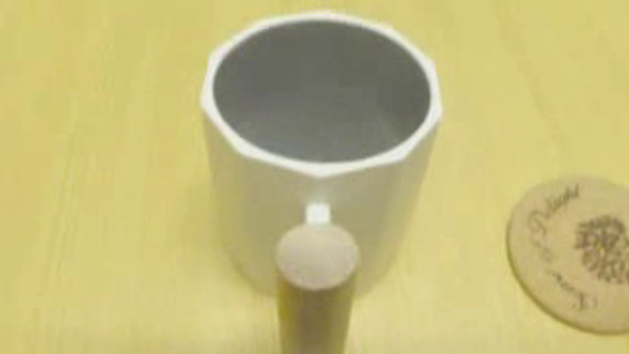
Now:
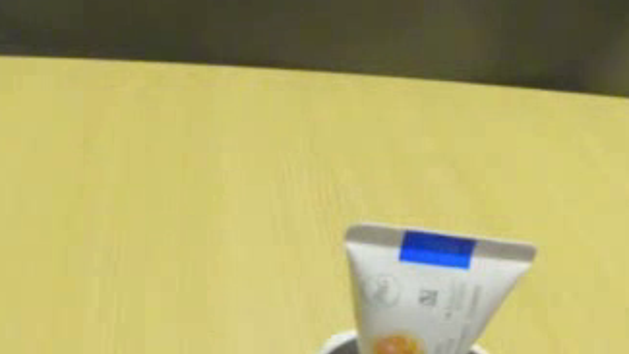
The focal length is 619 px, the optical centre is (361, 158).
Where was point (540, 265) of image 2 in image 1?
[548, 39]
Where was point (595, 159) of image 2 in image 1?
out of view
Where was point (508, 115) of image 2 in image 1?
out of view
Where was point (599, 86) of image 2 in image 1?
out of view
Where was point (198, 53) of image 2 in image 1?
out of view
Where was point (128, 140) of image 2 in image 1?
out of view
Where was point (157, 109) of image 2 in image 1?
out of view
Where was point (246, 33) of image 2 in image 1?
out of view
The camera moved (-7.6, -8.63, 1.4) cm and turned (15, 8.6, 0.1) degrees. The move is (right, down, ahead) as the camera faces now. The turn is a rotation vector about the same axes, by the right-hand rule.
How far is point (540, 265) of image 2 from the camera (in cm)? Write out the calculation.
In image 1: (548, 39)
Lens distortion: too large to triangulate
Estimated depth ~ 46.1 cm
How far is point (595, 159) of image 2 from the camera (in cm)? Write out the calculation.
In image 1: out of view, so can't triangulate
Estimated depth ~ 63.1 cm
